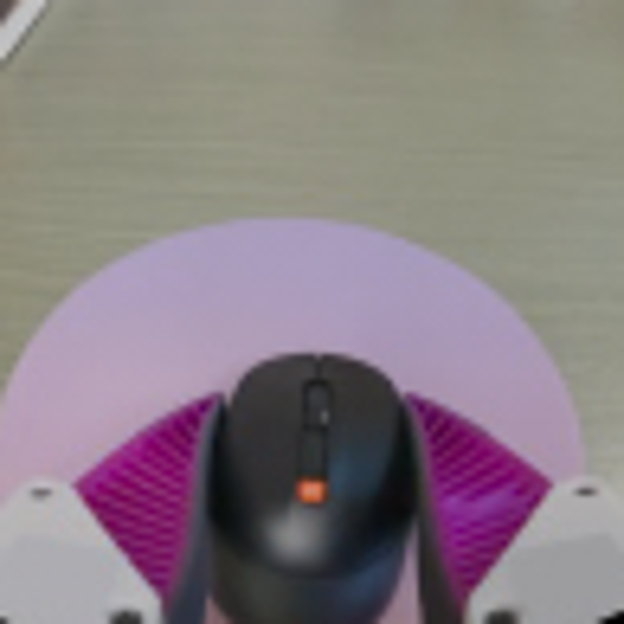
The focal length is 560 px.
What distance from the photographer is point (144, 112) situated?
0.951 ft

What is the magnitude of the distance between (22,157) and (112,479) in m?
0.23

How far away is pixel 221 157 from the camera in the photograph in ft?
0.90

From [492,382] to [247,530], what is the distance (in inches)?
5.13

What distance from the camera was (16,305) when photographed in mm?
235

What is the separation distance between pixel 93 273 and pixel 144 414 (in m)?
0.07

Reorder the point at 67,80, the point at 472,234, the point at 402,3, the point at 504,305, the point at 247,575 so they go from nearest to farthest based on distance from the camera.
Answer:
1. the point at 247,575
2. the point at 504,305
3. the point at 472,234
4. the point at 67,80
5. the point at 402,3

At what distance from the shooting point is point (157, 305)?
0.763 feet

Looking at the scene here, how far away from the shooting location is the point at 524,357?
0.727 feet

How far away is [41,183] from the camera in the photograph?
267 mm

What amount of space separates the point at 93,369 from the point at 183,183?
0.340 feet

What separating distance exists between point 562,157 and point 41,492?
283 millimetres

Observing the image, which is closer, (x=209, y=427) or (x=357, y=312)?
(x=209, y=427)

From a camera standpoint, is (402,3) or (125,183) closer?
(125,183)

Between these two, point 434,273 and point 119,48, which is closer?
point 434,273

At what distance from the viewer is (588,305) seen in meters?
0.24

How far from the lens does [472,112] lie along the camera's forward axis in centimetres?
29.0

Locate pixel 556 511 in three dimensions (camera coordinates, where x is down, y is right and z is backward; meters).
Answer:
(0.040, 0.045, -0.095)

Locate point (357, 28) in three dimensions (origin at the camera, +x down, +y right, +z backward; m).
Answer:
(-0.177, 0.029, -0.323)

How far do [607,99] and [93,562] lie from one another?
350 millimetres

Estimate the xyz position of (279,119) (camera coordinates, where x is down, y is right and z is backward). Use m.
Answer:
(-0.102, -0.017, -0.287)

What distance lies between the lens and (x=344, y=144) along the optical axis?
278mm

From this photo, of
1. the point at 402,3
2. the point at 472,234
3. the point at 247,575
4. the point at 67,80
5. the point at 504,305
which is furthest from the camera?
the point at 402,3
